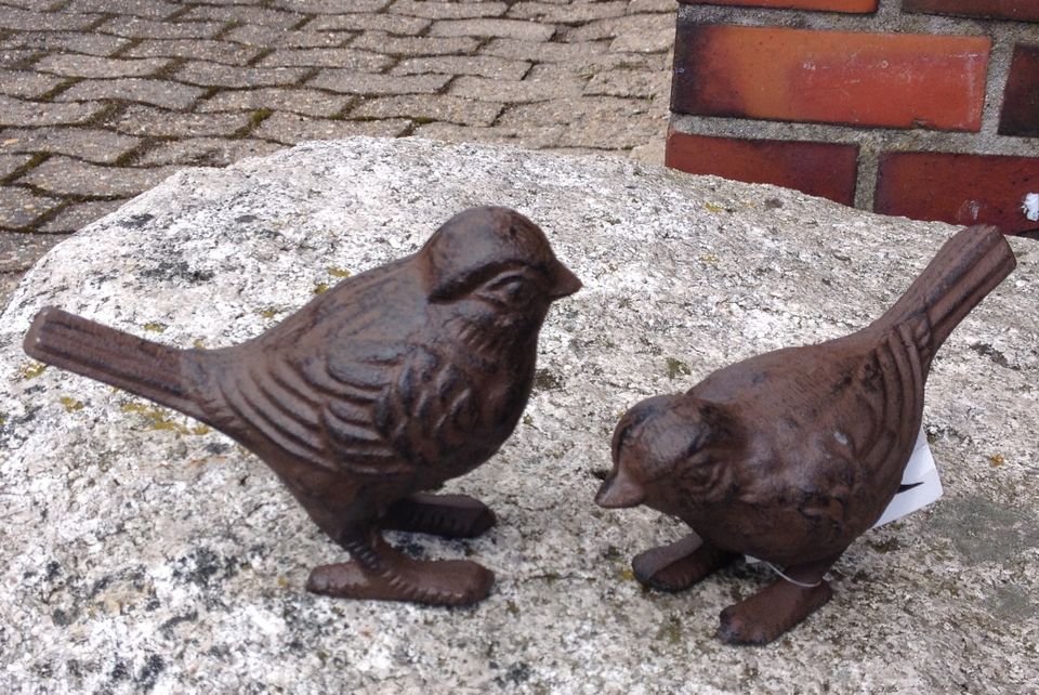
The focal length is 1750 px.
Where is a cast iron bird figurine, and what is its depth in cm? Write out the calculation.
Pixel: (367, 394)
Edges: (34, 355), (531, 372)
Span in pixels = √((531 − 34)² + (372 − 355)²) = 497 px
Physical span ≈ 12.0 cm
Depth = focal length × physical span / span in pixels = 1750 × 12.0 / 497 = 42.3 cm
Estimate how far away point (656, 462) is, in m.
0.41
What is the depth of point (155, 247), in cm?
58.7
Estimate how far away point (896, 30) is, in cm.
62.3
